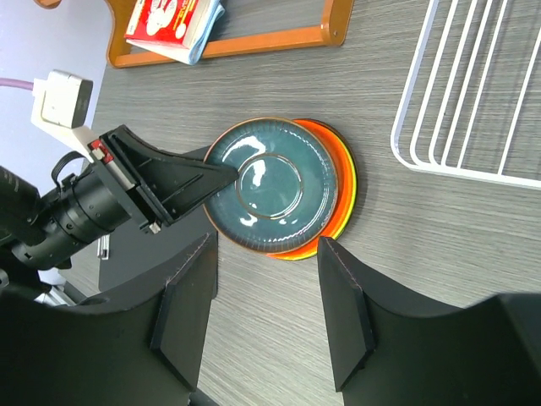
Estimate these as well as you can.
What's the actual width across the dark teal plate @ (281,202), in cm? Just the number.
11.0
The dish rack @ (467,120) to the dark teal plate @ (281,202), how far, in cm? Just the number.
18.3
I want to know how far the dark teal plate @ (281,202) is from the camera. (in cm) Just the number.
32.6
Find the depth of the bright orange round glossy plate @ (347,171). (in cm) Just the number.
32.4
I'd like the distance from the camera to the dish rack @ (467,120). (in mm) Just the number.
292
